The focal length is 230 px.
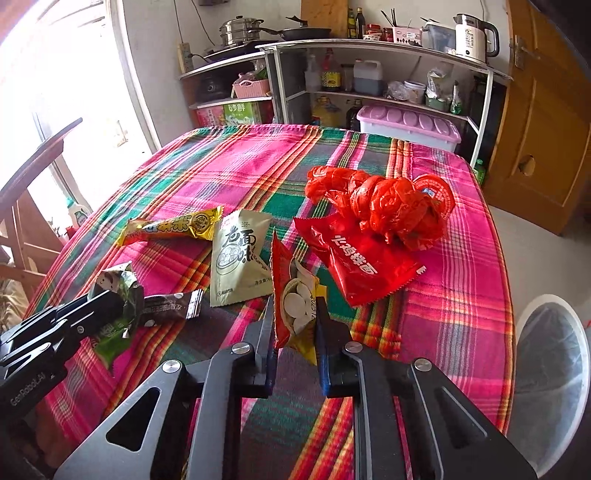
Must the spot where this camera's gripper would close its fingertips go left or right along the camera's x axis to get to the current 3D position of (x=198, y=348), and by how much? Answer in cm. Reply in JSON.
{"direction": "left", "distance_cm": 6.7}

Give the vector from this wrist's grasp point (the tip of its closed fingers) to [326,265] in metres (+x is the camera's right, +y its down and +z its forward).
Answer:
(0.023, -0.023, 0.042)

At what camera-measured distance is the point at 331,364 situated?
0.241 feet

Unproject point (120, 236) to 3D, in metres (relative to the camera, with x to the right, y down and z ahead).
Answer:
(-0.199, -0.013, 0.206)

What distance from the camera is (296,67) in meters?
1.002

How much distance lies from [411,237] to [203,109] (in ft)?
5.285

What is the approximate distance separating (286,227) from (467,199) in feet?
0.705

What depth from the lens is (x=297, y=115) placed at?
47.87 inches

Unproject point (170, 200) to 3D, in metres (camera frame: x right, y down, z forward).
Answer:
(-0.164, -0.064, 0.265)

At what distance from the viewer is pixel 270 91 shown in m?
0.976

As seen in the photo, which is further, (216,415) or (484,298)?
(484,298)

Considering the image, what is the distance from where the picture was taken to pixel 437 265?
15.8 cm

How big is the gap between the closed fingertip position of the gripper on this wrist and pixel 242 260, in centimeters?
5.8

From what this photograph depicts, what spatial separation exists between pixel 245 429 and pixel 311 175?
20.8 centimetres

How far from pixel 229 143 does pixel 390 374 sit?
39.7 cm

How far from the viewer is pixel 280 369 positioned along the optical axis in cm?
12.5

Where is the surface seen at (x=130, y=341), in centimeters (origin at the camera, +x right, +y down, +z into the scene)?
(-10.5, 5.9, 10.9)

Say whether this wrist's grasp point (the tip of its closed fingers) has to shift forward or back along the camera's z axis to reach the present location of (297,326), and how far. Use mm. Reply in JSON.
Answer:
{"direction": "back", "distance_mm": 37}

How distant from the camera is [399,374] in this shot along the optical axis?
68 millimetres

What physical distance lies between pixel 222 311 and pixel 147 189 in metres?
0.265

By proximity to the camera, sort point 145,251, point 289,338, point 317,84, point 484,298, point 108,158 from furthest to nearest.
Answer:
1. point 108,158
2. point 317,84
3. point 145,251
4. point 484,298
5. point 289,338

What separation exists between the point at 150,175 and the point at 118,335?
0.328m

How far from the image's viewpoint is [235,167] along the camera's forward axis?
11.46 inches

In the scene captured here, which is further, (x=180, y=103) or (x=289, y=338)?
(x=180, y=103)

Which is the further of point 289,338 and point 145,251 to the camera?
point 145,251

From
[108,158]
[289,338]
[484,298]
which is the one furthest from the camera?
[108,158]

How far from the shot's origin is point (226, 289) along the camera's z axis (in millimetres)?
161
